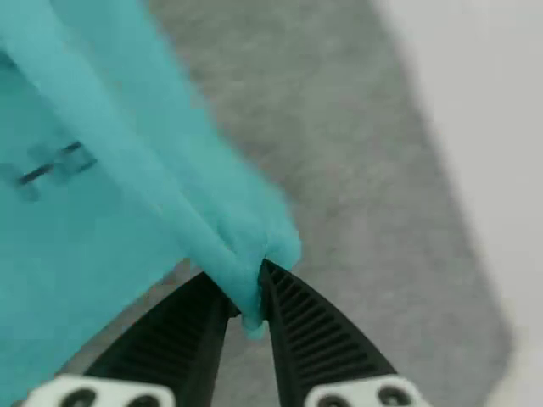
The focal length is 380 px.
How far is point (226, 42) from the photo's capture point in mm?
209

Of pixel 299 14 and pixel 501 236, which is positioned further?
pixel 501 236

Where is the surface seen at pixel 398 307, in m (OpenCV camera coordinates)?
(0.103, 0.090, 0.334)

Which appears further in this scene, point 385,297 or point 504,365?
point 504,365

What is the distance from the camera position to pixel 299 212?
0.25 meters

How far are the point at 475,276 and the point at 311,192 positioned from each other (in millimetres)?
255

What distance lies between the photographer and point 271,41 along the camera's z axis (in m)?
0.23

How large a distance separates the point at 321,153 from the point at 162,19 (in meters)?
0.13

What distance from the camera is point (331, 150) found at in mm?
266

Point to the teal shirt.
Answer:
(128, 170)

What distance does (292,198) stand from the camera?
0.25 meters

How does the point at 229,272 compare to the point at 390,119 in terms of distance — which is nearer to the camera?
the point at 229,272

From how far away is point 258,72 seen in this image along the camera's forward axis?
0.733 feet

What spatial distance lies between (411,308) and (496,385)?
234 mm

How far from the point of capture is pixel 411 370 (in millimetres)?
357

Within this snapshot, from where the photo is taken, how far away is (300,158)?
0.818ft

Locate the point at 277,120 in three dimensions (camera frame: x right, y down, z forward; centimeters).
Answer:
(-0.2, -5.1, 23.5)

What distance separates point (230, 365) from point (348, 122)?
18.0 centimetres
